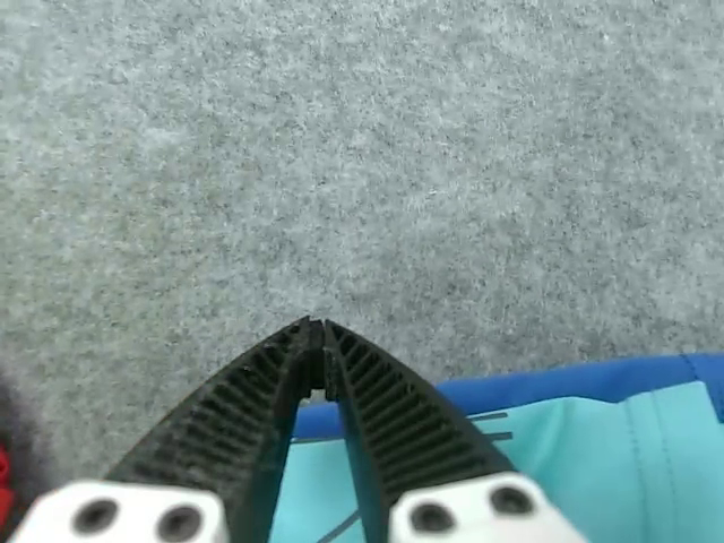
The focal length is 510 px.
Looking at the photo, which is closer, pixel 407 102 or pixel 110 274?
pixel 110 274

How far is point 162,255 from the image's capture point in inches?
6.69

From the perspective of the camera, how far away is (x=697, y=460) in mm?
123

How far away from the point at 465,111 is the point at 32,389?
0.172m

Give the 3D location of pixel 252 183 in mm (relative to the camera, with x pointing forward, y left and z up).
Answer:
(177, 35, 28)

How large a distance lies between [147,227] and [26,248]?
38 millimetres

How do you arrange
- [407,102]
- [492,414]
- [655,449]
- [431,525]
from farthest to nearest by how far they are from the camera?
1. [407,102]
2. [492,414]
3. [655,449]
4. [431,525]

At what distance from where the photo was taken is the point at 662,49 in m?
0.201

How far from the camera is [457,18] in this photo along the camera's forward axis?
196mm

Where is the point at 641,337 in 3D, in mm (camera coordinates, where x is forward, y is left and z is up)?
(179, -100, -25)

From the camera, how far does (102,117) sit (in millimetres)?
177

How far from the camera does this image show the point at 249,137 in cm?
18.0

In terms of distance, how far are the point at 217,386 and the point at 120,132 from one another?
11.5 centimetres

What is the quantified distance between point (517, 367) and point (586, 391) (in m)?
0.025

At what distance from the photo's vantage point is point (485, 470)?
84 millimetres

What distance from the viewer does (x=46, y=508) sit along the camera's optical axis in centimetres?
7.2

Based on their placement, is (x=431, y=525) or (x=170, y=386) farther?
(x=170, y=386)

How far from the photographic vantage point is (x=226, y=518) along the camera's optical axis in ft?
0.245

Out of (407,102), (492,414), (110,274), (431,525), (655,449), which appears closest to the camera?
(431,525)

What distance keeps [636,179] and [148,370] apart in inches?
7.22

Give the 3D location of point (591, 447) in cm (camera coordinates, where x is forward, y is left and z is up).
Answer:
(13.3, -6.1, -4.7)

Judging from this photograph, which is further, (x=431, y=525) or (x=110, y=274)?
(x=110, y=274)

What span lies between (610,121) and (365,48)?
0.314 ft
